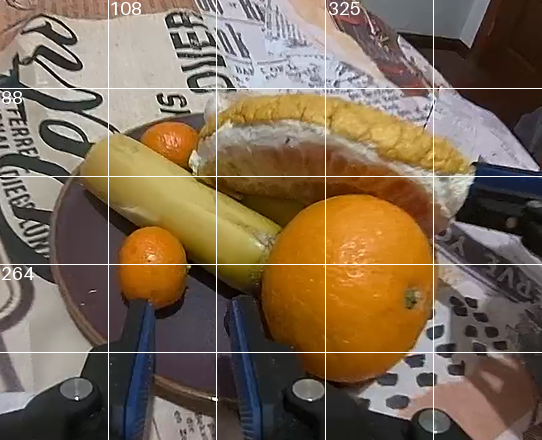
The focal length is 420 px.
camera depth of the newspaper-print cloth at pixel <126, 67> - 30.1 centimetres
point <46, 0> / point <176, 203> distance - 30.5 centimetres
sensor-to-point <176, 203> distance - 17.5 centimetres
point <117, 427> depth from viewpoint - 6.7 centimetres
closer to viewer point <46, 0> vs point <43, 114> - point <43, 114>
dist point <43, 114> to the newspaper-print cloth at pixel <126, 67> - 8.3 centimetres
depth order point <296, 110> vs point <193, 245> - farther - point <193, 245>
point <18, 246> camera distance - 17.2 centimetres
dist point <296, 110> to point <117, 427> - 11.9 centimetres
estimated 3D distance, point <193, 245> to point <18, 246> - 8.7 centimetres
